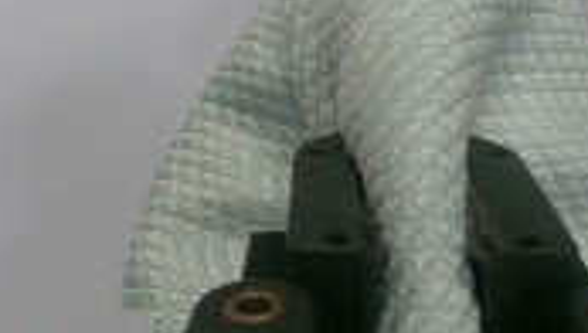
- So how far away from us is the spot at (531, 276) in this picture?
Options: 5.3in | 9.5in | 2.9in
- 2.9in
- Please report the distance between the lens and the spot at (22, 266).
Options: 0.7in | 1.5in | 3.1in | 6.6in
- 6.6in
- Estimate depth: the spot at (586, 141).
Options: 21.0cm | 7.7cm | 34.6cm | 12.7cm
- 12.7cm
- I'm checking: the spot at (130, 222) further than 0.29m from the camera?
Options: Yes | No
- No
